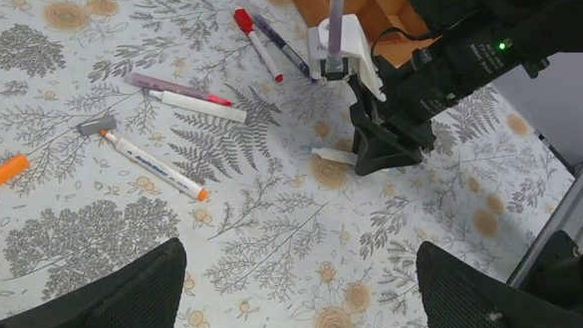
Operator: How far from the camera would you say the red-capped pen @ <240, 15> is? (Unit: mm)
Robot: 518 millimetres.
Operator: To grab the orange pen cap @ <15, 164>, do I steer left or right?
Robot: Left.
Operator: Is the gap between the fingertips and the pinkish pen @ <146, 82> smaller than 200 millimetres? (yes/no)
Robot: No.
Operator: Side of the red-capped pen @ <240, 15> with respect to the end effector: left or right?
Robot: Left.
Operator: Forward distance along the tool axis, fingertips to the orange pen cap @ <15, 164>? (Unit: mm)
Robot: 157 millimetres.
